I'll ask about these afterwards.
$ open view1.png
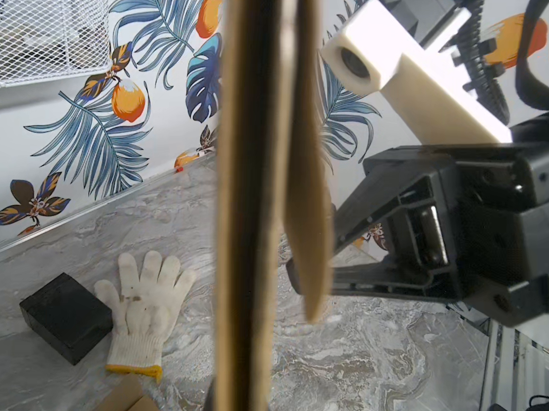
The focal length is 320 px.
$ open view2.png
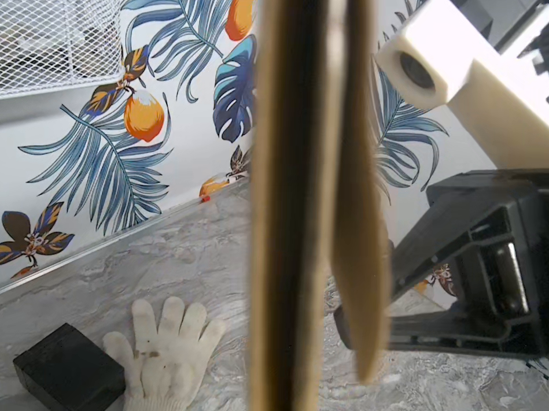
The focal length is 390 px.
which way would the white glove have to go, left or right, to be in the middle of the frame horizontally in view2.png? right
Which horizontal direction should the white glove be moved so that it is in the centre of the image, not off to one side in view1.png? right
